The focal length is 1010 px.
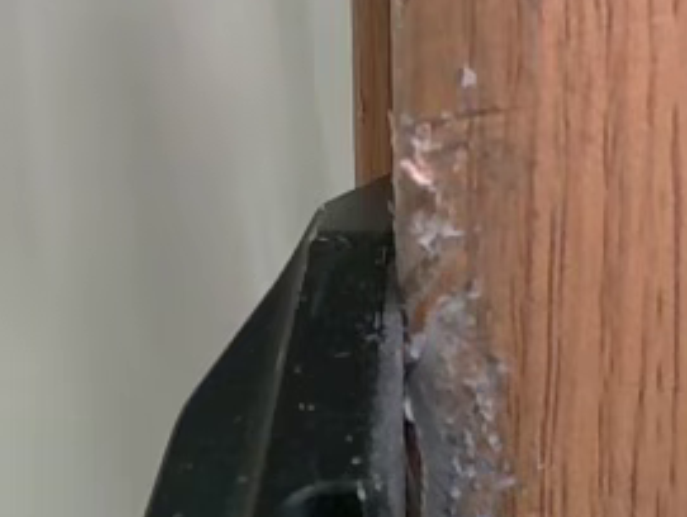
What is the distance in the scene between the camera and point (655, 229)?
0.063 meters

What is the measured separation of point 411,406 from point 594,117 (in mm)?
24

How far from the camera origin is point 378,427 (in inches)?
2.51

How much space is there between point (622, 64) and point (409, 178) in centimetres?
1.6

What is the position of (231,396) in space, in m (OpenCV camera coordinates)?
(-0.007, 0.009, 0.068)

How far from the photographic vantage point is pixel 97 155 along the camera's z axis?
0.238 metres

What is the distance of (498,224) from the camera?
0.063 metres

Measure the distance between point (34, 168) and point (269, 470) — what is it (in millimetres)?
163

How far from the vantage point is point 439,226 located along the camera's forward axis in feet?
0.217

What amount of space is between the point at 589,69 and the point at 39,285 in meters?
0.171

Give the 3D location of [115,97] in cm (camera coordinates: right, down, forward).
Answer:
(-5.4, -3.9, 24.6)

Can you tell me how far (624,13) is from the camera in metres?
0.060

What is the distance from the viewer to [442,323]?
0.067 metres

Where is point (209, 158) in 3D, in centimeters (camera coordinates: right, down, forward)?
(-3.9, -3.0, 30.5)

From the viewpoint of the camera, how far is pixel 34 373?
8.28 inches

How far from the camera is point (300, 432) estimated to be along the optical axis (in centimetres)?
6.3
